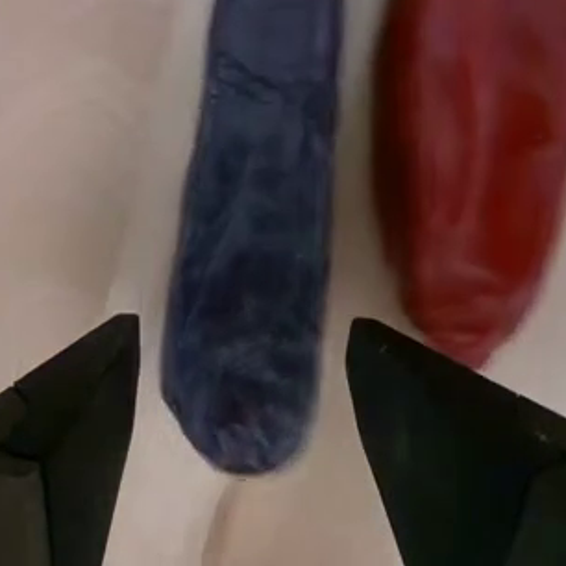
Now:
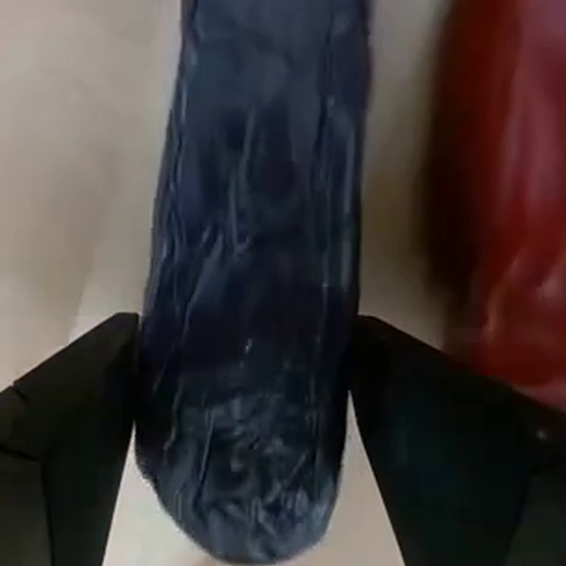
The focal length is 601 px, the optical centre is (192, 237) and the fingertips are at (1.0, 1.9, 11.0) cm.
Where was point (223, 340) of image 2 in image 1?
[229, 298]
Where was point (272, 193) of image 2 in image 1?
[268, 190]
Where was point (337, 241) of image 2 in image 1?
[313, 225]
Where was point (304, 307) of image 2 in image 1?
[287, 272]
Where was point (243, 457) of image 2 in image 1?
[244, 386]
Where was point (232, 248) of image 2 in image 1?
[238, 230]
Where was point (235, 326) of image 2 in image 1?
[238, 287]
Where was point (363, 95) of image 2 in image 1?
[332, 121]
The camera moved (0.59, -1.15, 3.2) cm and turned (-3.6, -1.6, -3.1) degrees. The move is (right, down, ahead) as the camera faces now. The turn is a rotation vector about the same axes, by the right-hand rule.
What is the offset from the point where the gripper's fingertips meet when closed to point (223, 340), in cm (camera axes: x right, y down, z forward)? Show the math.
Match in image 1: (229, 298)
Lens distortion: small
With the camera's turn undone = (229, 298) rotated by (3.6, 1.6, 3.1) degrees = (243, 262)
Disparity in y = 262 − 340 = -78 px
Pixels from centre = 262 − 237 = 25 px
Depth = (focal length × move down − pixels from centre × move ahead) / disparity = (601 × (-1.15) − 25 × 3.2) / (-78) = (-691.15 − 80) / (-78) = -771.15 / (-78) = 9.9 cm
Right of the camera = (x − centre x) × depth / focal length = (223 − 192) × 9.9 / 601 = 0.5 cm
Down from the camera = (y − centre y) × depth / focal length = (340 − 237) × 9.9 / 601 = 1.7 cm
From the fingertips = (right, down, depth) − fingertips = (0.5, 1.7, 9.9) − (1.0, 1.9, 11.0) = (-0.5, -0.2, -1.1) cm
Between the fingers? yes
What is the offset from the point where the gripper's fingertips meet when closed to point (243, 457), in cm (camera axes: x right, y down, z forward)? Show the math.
Match in image 1: (244, 386)
Lens distortion: small
With the camera's turn undone = (244, 386) rotated by (3.6, 1.6, 3.1) degrees = (253, 350)
Disparity in y = 350 − 457 = -107 px
Pixels from centre = 350 − 237 = 113 px
Depth = (focal length × move down − pixels from centre × move ahead) / disparity = (601 × (-1.15) − 113 × 3.2) / (-107) = (-691.15 − 361.6) / (-107) = -1052.75 / (-107) = 9.8 cm
Right of the camera = (x − centre x) × depth / focal length = (243 − 192) × 9.8 / 601 = 0.8 cm
Down from the camera = (y − centre y) × depth / focal length = (457 − 237) × 9.8 / 601 = 3.6 cm
From the fingertips = (right, down, depth) − fingertips = (0.8, 3.6, 9.8) − (1.0, 1.9, 11.0) = (-0.2, 1.7, -1.2) cm
Between the fingers? maybe
